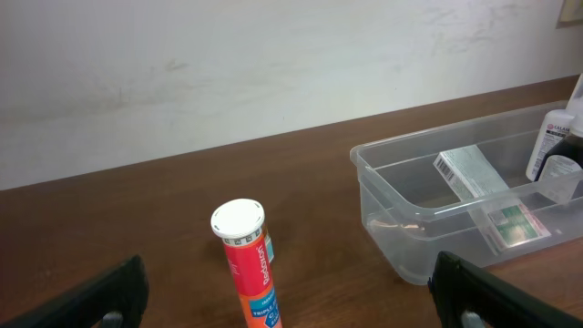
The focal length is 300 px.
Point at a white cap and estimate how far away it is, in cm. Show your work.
Position in the image: (238, 218)
Opposite edges: (211, 227), (262, 210)
Apparent size = √((262 - 211)² + (227 - 210)²) = 54 px
Physical size ≈ 3.3 cm
Depth = focal length · physical size / apparent size = 300 · 3.3 / 54 = 18.3 cm
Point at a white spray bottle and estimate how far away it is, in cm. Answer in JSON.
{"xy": [553, 132], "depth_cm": 35.3}
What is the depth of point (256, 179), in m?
0.488
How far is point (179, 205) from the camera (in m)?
0.449
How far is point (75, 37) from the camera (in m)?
0.484
